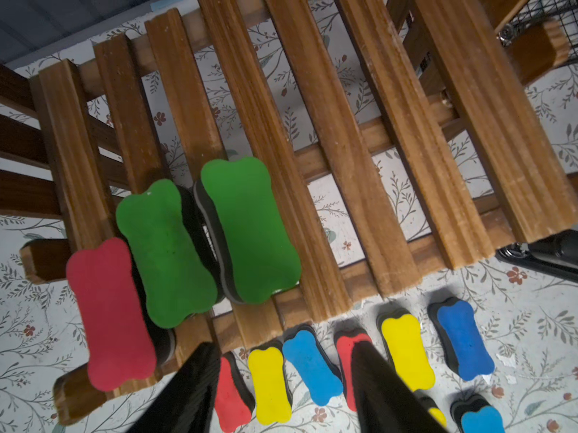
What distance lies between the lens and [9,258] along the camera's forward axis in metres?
0.31

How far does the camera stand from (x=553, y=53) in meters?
0.12

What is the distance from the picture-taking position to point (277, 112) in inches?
5.82

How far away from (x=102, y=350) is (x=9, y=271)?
1.065 ft

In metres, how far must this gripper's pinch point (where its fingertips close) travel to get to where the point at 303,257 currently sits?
0.06

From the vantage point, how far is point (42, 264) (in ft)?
0.43

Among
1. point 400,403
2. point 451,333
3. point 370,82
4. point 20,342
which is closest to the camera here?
point 400,403

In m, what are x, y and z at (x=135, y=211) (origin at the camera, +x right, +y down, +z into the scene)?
(-0.084, -0.002, 0.130)

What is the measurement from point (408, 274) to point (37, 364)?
1.436ft

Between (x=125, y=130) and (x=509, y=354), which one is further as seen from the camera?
(x=509, y=354)

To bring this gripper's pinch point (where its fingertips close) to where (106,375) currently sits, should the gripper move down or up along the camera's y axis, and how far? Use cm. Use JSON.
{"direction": "down", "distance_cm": 2.7}

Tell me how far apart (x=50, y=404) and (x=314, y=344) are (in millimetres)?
336

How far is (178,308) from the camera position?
0.408 ft

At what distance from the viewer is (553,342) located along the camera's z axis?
264 mm

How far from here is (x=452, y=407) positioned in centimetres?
26.1

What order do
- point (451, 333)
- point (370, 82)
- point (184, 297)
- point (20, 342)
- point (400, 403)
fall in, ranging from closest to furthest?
point (400, 403) < point (184, 297) < point (370, 82) < point (451, 333) < point (20, 342)

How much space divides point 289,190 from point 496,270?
27.2 centimetres

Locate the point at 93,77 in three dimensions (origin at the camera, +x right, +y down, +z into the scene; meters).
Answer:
(-0.134, -0.090, 0.162)

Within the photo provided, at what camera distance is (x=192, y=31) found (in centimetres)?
16.1

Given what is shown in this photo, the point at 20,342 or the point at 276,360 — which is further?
the point at 20,342

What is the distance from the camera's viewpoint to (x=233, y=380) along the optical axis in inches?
10.16

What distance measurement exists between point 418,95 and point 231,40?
119 millimetres

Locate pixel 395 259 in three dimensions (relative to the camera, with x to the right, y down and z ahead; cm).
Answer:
(5.9, 2.2, 13.8)

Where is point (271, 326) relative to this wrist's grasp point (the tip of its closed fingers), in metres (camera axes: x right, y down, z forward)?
(-0.007, 0.009, 0.044)

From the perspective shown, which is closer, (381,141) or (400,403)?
(400,403)

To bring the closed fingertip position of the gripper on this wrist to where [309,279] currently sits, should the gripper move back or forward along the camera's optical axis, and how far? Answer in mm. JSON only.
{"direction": "forward", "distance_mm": 45}

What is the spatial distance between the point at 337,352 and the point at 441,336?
11.6 centimetres
